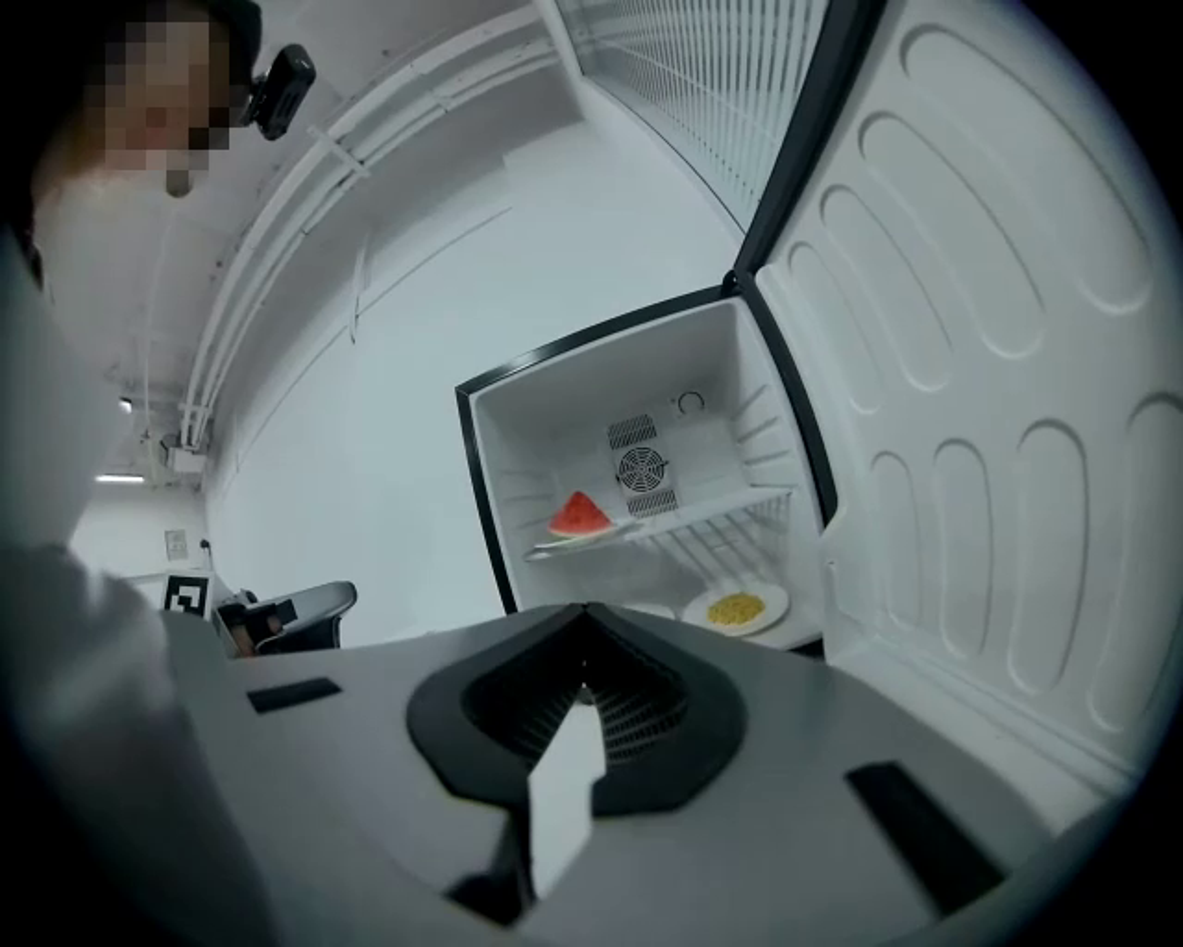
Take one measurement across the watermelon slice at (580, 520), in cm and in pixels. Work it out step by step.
Actual size: about 6.5 cm
Edges: (563, 538), (596, 505)
Apparent size = sqrt((596 - 563)^2 + (538 - 505)^2) = 47 px
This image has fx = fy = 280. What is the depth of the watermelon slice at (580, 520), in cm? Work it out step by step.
Distance = focal length * actual size / apparent size = 280 * 6.5 / 47 = 38.7 cm
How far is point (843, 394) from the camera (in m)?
0.178
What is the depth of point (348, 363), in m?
1.016
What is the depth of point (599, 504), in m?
0.526
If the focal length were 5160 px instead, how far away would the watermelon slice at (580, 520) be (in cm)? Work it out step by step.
Distance = focal length * actual size / apparent size = 5160 * 6.5 / 47 = 713.6 cm
